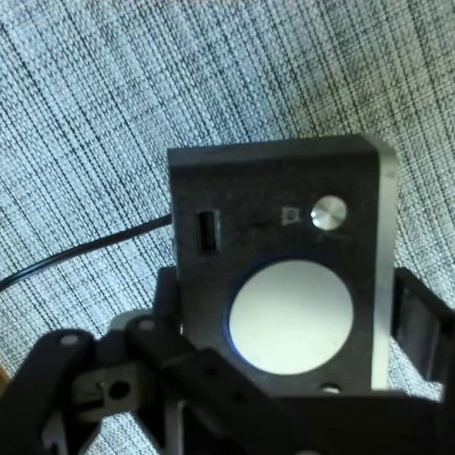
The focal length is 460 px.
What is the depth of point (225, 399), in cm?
8.6
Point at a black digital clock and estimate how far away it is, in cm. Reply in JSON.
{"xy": [275, 240], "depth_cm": 13.8}
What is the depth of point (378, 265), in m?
0.140
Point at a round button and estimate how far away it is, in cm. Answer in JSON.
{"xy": [291, 320], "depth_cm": 14.3}
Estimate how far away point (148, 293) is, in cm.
24.1
